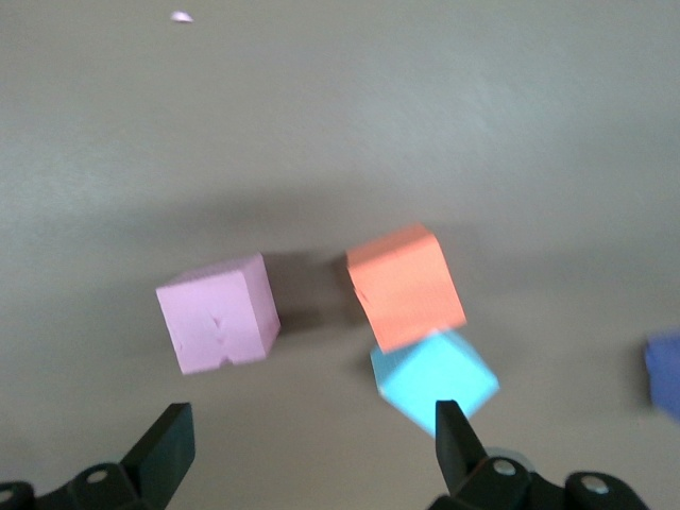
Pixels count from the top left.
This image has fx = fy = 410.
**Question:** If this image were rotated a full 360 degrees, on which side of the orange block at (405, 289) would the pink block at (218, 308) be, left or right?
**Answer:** left

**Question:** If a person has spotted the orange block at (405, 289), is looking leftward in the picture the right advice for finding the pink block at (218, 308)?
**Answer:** yes

